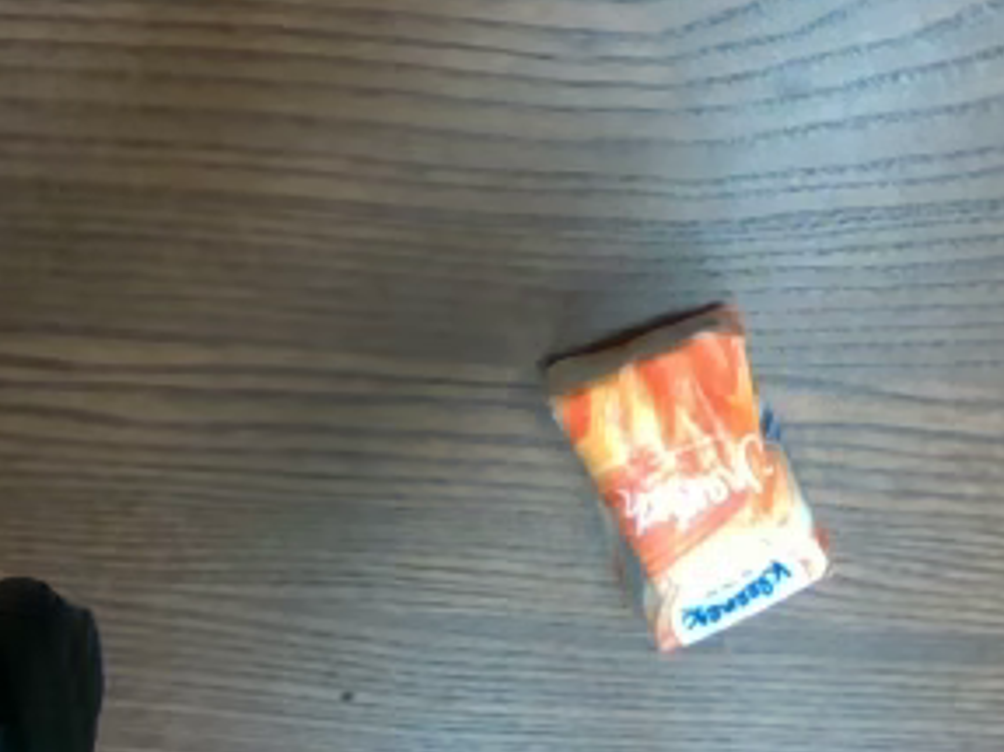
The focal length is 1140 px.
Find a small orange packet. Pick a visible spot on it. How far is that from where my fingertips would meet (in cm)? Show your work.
Where the fingertips would meet: pixel (612, 647), depth ≈ 9.5 cm
Small orange packet: pixel (655, 396), depth ≈ 27.5 cm
Forward = object depth − fingertip depth = 27.5 − 9.5 = 18.0 cm
Right of the fingertips ≈ 0.9 cm
Down from the fingertips ≈ 0.3 cm
Straight-line distance = √(forward² + right² + down²) = √(18.0² + 0.9² + 0.3²) = 18.0 cm
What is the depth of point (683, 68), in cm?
29.5
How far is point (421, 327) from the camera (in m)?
0.299
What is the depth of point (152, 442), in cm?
29.9
